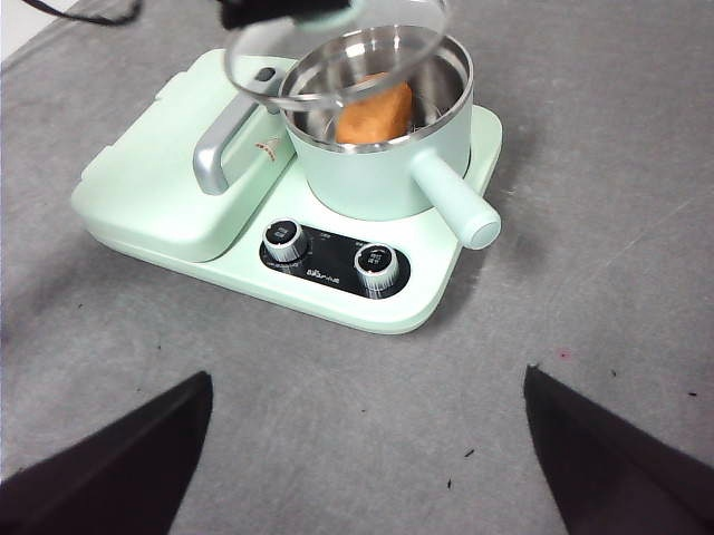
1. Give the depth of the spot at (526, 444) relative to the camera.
The camera is 0.36 m from the spot at (526, 444).
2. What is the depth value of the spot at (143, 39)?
Somewhere near 0.79 m.
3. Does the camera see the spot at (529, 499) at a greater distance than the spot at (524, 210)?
No
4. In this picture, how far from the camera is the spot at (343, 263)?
Estimated at 0.41 m.
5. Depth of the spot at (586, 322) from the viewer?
The spot at (586, 322) sits about 0.41 m away.
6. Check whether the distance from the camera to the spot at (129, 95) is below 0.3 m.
No
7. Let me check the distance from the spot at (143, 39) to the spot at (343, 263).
Approximately 0.61 m.
